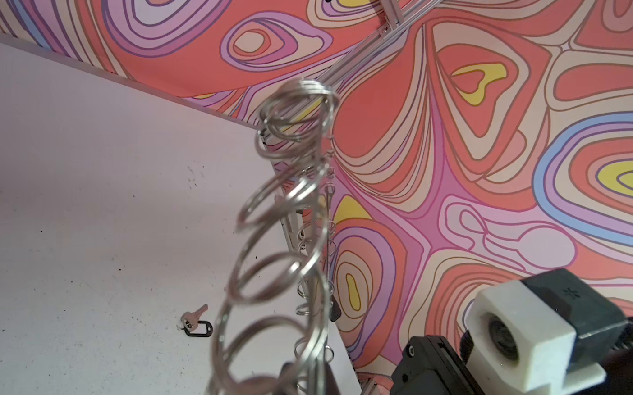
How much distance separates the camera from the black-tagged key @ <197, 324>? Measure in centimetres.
44.0

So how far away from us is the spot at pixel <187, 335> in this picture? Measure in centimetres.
42.3

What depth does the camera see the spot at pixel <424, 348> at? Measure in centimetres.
18.9

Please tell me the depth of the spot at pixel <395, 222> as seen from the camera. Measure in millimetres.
775

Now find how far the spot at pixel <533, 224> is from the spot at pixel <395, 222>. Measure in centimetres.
28.2

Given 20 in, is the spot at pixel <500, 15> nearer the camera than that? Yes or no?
No

